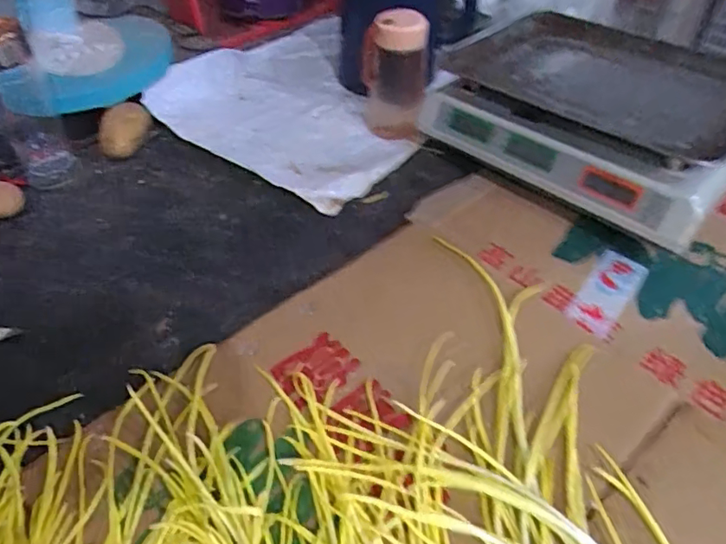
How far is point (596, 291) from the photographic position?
52.2cm

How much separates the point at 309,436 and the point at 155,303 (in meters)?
0.237

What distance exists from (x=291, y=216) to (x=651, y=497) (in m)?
0.422

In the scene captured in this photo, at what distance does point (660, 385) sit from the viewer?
450 millimetres

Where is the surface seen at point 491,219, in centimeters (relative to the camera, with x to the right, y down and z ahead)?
(14.0, -5.9, 58.8)

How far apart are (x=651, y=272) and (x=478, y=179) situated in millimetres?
206

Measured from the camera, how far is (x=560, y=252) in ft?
1.828

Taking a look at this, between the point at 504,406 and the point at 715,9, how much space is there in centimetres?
180.2

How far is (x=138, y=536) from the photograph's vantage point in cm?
36.9

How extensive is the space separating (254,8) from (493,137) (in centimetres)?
64.1

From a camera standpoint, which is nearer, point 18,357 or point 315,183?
point 18,357

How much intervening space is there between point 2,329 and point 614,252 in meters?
0.614

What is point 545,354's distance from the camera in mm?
461

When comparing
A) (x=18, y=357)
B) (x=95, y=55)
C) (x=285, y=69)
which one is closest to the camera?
(x=18, y=357)

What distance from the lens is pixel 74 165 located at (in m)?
0.681

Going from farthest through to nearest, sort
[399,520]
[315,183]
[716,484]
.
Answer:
1. [315,183]
2. [716,484]
3. [399,520]

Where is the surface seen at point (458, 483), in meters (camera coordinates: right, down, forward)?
(0.063, 0.142, 0.373)

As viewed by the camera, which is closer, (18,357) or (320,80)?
(18,357)

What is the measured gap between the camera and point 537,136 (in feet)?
1.826

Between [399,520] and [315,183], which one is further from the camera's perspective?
[315,183]

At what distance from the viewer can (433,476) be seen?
0.373m

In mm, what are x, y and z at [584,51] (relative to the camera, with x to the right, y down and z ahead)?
(256, -257, 611)

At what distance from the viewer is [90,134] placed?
2.255ft
